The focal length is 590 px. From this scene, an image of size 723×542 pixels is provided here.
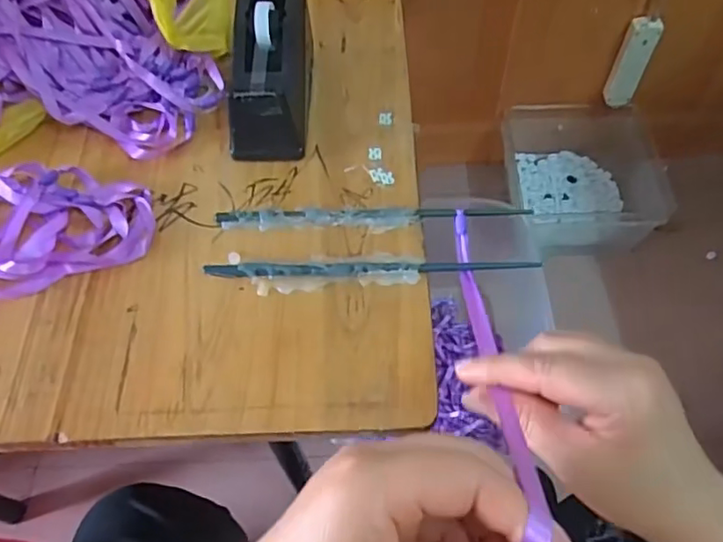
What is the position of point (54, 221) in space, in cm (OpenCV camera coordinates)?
(-23.1, -3.7, 44.9)

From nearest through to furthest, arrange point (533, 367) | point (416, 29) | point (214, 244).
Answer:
point (533, 367) → point (214, 244) → point (416, 29)

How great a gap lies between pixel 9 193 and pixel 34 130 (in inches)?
3.13

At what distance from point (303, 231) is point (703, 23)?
1.113 metres

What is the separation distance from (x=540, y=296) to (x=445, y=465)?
0.822 m

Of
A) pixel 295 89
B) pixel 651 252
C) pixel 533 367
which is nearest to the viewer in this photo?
pixel 533 367

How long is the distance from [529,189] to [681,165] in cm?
32.6

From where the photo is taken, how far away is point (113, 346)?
40.0 cm

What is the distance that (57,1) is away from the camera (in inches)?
20.18

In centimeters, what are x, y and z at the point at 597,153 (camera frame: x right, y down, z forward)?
(55.3, -27.5, 137.9)

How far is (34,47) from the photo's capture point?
49.9 cm

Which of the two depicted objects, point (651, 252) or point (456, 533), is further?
point (651, 252)

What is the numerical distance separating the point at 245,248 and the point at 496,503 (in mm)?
284

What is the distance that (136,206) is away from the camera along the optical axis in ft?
1.503

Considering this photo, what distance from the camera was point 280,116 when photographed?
0.452 meters

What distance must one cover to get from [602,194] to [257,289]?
3.651ft

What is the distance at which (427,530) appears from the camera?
249 mm

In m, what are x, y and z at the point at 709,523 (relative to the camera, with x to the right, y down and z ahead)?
(0.162, 0.118, 0.274)

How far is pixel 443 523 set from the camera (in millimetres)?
248

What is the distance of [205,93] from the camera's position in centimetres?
52.0

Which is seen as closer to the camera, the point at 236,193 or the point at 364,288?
the point at 364,288

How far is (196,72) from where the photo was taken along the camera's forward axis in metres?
0.519

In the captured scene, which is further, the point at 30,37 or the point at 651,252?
the point at 651,252
